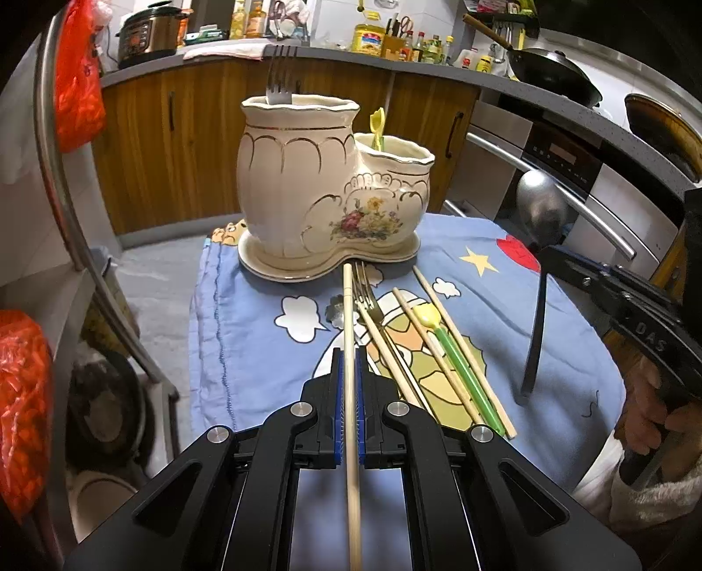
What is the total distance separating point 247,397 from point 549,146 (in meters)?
0.67

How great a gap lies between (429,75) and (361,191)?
0.81m

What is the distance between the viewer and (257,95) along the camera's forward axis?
73.1 centimetres

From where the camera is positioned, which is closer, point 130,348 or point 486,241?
point 486,241

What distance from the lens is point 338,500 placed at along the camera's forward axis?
12.2 centimetres

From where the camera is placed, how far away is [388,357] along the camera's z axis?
0.20m

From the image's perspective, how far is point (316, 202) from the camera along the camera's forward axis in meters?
0.17

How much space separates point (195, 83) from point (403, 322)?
1.00 meters

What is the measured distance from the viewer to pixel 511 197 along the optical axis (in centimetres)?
53.9

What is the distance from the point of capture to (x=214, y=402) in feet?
0.49

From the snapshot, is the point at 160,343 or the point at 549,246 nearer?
the point at 549,246

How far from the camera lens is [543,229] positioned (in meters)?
0.14

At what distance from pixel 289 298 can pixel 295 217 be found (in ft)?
0.25

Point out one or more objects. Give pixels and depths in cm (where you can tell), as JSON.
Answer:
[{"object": "gold fork", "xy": [368, 299], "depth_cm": 23.8}, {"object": "blue cartoon cloth", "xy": [245, 343], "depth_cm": 18.7}, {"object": "cream ceramic holder", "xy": [307, 189], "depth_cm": 16.6}, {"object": "steel fork", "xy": [281, 75]}, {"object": "wooden chopstick", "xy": [349, 316], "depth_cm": 14.3}, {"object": "yellow-green spoon", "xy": [456, 352], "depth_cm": 20.9}]

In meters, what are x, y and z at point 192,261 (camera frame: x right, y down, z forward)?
(-0.633, -0.115, 0.940)

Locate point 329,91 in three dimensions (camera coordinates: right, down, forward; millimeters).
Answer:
(-81, -746, 811)

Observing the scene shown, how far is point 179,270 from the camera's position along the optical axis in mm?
897

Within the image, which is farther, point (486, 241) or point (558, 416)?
point (486, 241)
